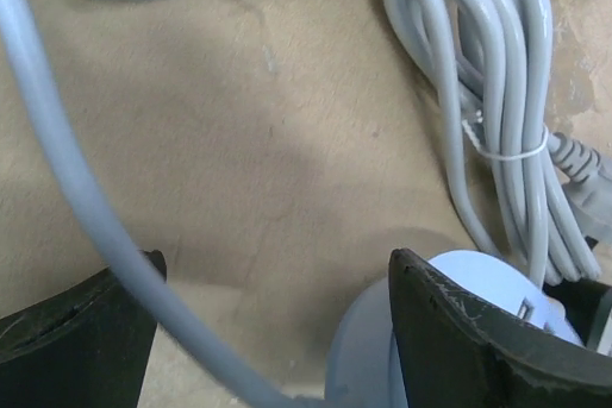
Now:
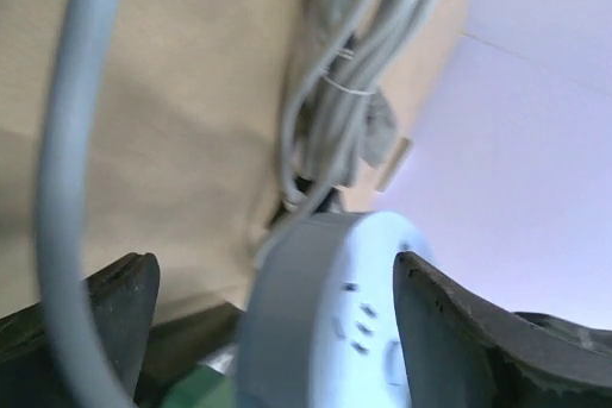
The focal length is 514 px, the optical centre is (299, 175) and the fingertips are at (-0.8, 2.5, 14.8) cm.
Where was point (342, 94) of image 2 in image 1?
[505, 164]
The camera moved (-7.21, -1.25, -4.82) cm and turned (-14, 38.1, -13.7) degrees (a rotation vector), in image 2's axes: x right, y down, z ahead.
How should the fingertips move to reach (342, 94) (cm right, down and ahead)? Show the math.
Match in image 1: (505, 164)
Lens distortion: small
Without the rotation = (505, 164) rotated by (14, -38.1, 13.7) degrees = (164, 42)
Parallax in x = 164 - 342 = -178 px
Pixels from centre = 164 - 299 = -135 px
Depth = (focal length × move right - pixels from centre × move ahead) / parallax = (514 × (-7.21) - (-135) × (-4.82)) / (-178) = (-3705.94 - 650.7) / (-178) = -4356.64 / (-178) = 24.5 cm
Right of the camera = (x - centre x) × depth / focal length = (342 - 299) × 24.5 / 514 = 2.0 cm
Down from the camera = (y - centre y) × depth / focal length = (94 - 175) × 24.5 / 514 = -3.9 cm
Offset = (right, down, depth) - fingertips = (2.0, -3.9, 24.5) - (-0.8, 2.5, 14.8) = (2.8, -6.4, 9.7) cm
Would closing now pinch that exact spot? no
